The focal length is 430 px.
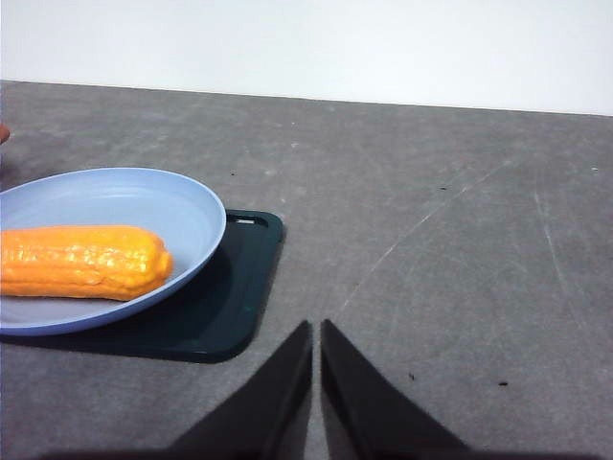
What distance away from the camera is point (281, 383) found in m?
0.085

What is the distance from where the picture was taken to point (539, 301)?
0.314m

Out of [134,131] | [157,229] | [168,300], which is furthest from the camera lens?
[134,131]

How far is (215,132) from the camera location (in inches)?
22.51

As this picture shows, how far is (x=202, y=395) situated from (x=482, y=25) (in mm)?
629

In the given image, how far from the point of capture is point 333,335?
4.22 inches

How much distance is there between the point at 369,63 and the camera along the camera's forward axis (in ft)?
2.209

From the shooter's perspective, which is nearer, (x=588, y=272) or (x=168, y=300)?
(x=168, y=300)

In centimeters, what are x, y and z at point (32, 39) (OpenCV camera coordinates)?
(-46.2, -31.0, 70.7)

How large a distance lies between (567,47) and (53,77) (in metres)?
0.821

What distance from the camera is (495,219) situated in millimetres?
407

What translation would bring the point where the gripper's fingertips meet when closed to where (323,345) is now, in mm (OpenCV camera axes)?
(1, -2, -21)

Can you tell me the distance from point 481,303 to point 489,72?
0.480 metres

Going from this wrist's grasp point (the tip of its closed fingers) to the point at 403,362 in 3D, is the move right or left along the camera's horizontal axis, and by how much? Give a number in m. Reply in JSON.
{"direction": "right", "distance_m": 0.053}

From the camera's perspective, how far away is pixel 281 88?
2.322 ft

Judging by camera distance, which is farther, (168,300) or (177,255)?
(177,255)

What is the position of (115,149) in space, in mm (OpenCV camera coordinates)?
(-238, -95, 519)

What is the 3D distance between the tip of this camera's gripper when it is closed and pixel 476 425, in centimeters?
15.5

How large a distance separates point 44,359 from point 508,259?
0.337 metres

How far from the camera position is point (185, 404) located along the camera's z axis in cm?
23.4

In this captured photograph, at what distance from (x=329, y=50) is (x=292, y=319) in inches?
20.00

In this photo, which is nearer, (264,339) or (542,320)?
(264,339)

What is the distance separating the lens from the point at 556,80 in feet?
2.160

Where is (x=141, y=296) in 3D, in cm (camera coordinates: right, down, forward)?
(-10.9, 4.3, 27.4)

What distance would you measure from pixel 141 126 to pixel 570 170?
0.542 meters

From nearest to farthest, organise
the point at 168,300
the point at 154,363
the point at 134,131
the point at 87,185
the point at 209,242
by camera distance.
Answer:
the point at 154,363 → the point at 168,300 → the point at 209,242 → the point at 87,185 → the point at 134,131

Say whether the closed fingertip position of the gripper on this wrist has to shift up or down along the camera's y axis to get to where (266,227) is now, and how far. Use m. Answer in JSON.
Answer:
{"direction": "up", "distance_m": 0.031}
